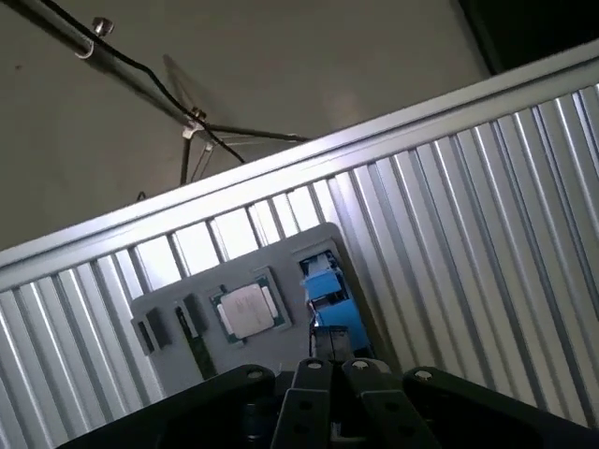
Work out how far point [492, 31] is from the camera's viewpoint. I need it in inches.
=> Somewhere near 41.5 in.
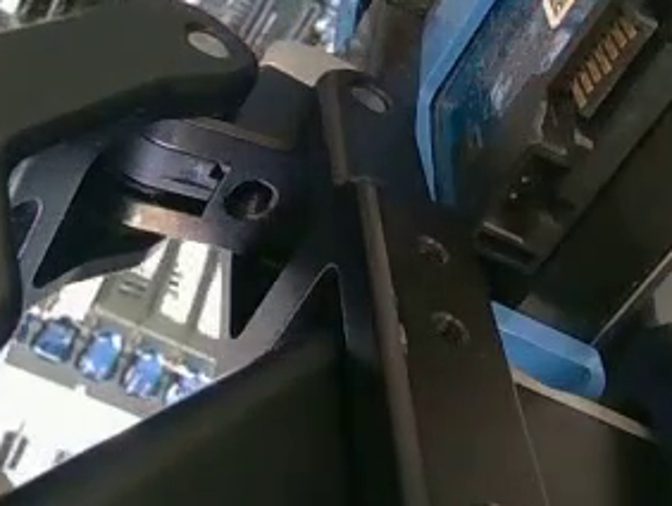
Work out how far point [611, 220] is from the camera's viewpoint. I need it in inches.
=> Somewhere near 4.0 in.
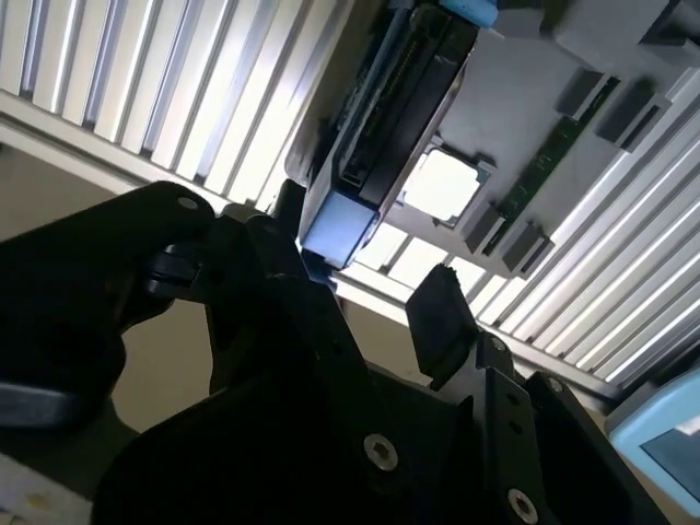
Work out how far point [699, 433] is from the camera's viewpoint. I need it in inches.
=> Somewhere near 15.9 in.
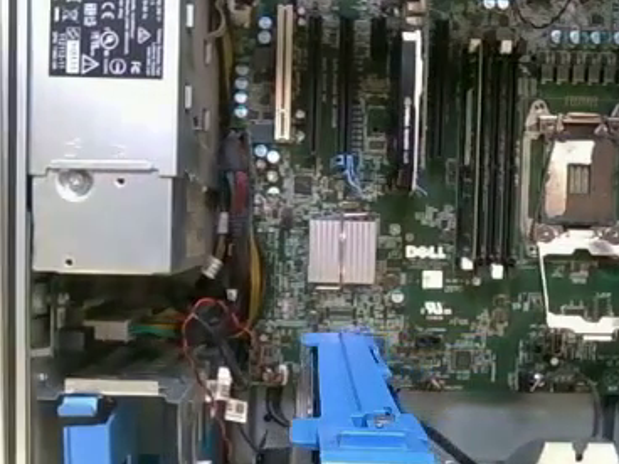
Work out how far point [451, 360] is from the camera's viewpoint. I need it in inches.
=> Somewhere near 17.7 in.
